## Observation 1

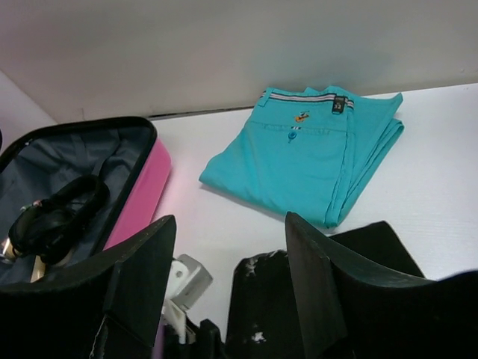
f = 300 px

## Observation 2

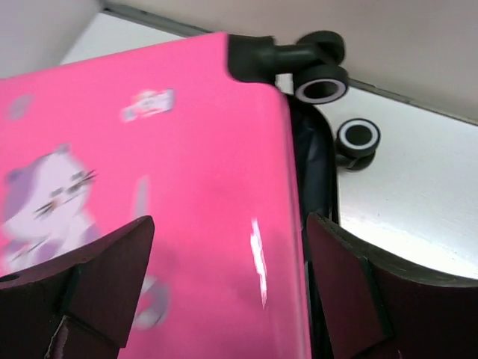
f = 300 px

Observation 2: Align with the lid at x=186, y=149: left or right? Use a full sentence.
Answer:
Horizontally, the lid at x=186, y=149 is offset from the gripper to the left.
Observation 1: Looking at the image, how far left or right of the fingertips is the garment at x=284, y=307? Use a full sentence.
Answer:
Laterally, the garment at x=284, y=307 lies away from the gripper tips by 2.4 in right.
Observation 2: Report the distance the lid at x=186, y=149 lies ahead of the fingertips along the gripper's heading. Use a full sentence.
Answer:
For the fingertips to be even with the lid at x=186, y=149, the arm must advance 3.4 in.
